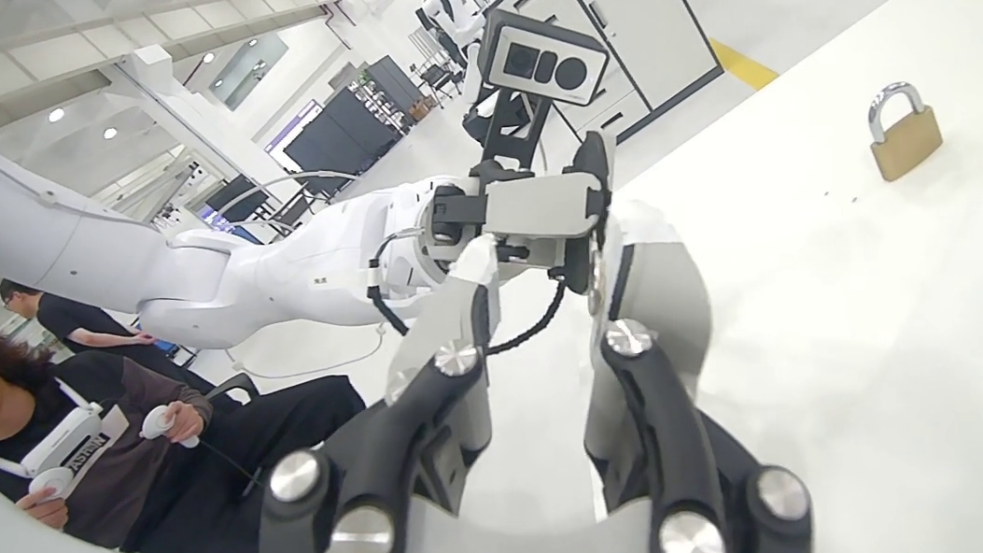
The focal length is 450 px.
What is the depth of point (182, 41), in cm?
467.9
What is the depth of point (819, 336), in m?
0.273
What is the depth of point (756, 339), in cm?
30.2
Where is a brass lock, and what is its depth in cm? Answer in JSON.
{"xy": [899, 148], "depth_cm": 29.5}
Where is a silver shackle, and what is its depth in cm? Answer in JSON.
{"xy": [894, 87], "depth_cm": 28.0}
